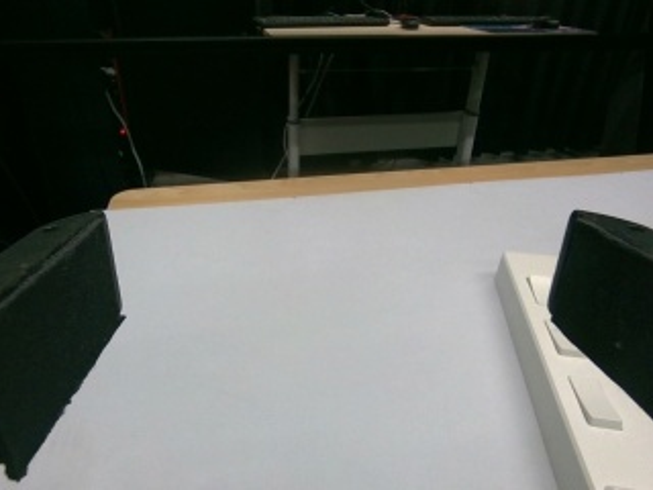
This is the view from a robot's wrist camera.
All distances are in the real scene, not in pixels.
**Question:** For the log: distance between the spot at [290, 266] and the spot at [239, 437]?
**Answer:** 16.0cm

**Question:** The spot at [384, 280] is how far from the camera?
**Answer:** 34.1cm

**Question:** Is it more than 500cm from the camera to the spot at [280, 168]? Return a boolean.
**Answer:** false

**Question:** At what distance from the camera does the spot at [290, 266] appear?
**Answer:** 35.4cm

**Question:** Estimate, in the real 3D scene, the distance from the spot at [227, 158] to the spot at [411, 80].
**Answer:** 93.0cm

**Question:** Work out which of the spot at [600, 409] and the spot at [227, 158] is closer to the camera.
**Answer:** the spot at [600, 409]

**Question:** Need depth of the spot at [239, 437] from the camera.
**Answer:** 21.5cm

**Question:** I want to know how far the spot at [411, 80] is from the camera.
**Answer:** 208.4cm

